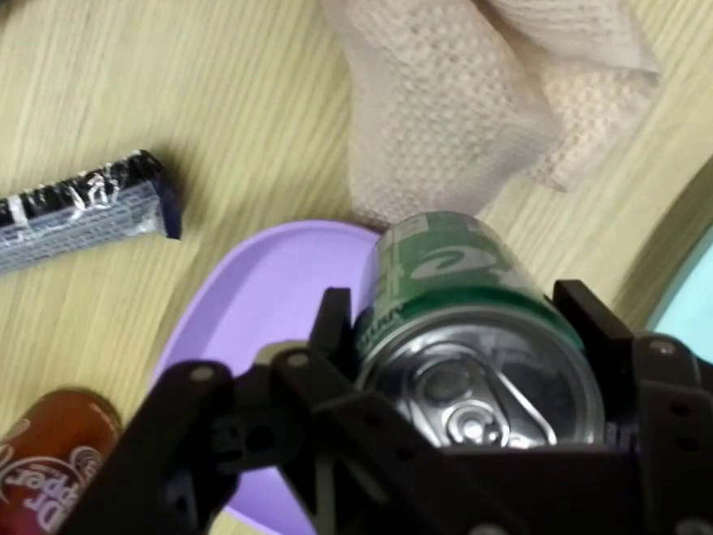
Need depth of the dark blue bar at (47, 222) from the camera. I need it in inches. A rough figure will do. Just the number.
11
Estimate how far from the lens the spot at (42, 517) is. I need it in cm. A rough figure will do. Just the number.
28
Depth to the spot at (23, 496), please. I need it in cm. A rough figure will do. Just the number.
27
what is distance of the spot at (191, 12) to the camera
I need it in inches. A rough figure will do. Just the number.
10
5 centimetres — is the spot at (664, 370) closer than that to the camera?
Nope.
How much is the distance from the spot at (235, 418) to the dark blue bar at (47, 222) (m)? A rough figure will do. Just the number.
0.22
